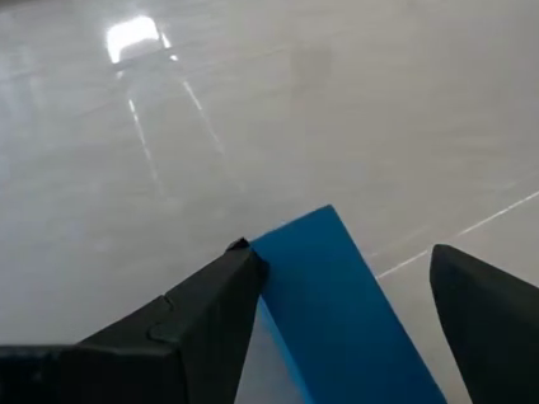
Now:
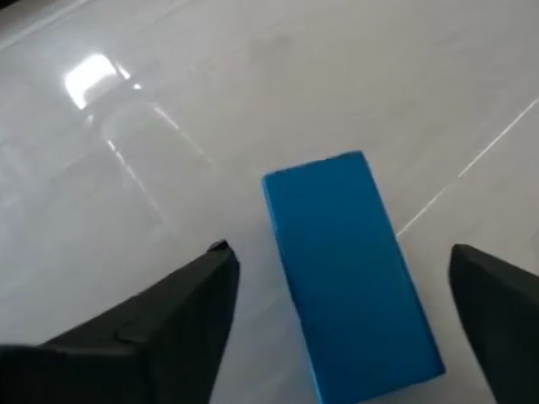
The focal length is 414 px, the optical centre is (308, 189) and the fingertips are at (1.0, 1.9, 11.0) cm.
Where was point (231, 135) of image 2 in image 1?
[248, 137]
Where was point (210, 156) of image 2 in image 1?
[223, 148]
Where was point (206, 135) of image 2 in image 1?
[226, 127]
